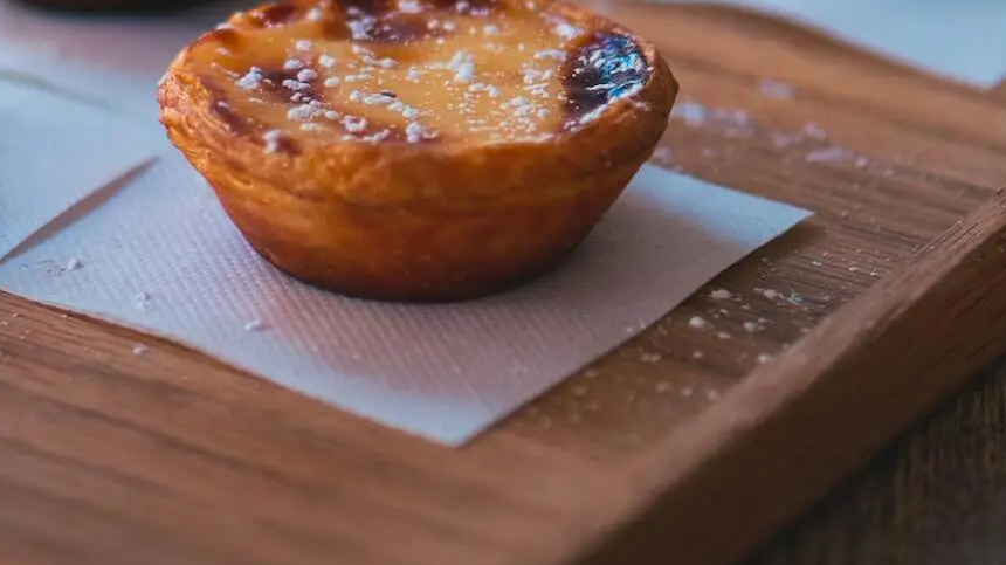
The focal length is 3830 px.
Camera-to-custard tart at (417, 131) range, in meters? Leave out the unit.
0.555
Length of the straight line joining the golden brown pastry shell at (417, 188) and the custard tart at (417, 131), in meters? Leave out the unit.
0.015
